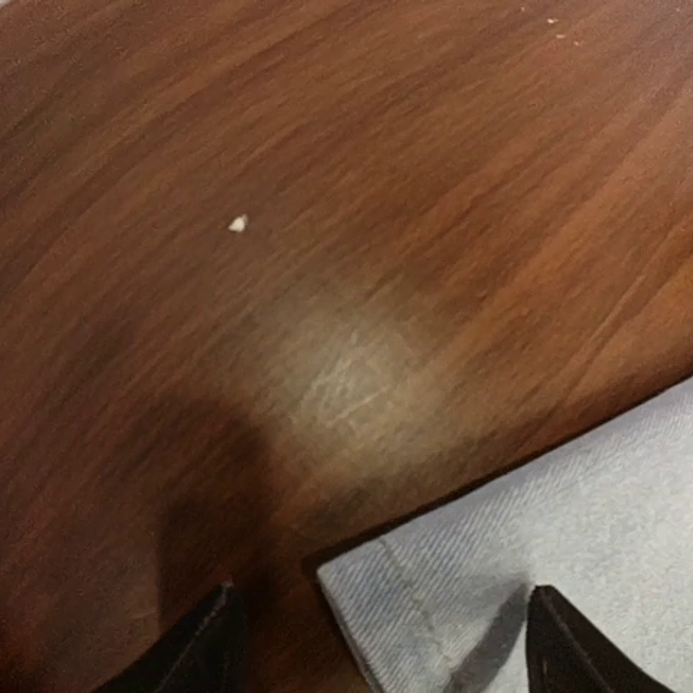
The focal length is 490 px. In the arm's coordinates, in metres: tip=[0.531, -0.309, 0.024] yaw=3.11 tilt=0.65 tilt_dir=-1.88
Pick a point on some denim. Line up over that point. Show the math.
Denim: pixel (677, 520)
Where the gripper would land: (384, 612)
Error right in the image ≈ 0.082 m
Error up in the image ≈ 0.014 m
Image right, in the arm's axes = (cos(yaw), sin(yaw)) = (cos(3.11), sin(3.11)) = (-1.000, 0.032)
Image up, in the arm's axes = (-sin(yaw), cos(yaw)) = (-0.032, -1.000)
Move = error right × image right + error up × image up = 0.082 × (-1.000, 0.032) + 0.014 × (-0.032, -1.000) = (-0.082, -0.011) m
New position = tip + move = (0.531, -0.309) + (-0.082, -0.011) = (0.449, -0.320) m
Distance to move = √((-0.082)² + (-0.011)²) = 0.083 m
Lined up already (within 0.02 m)? 0.083 ≥ 0.02, so no
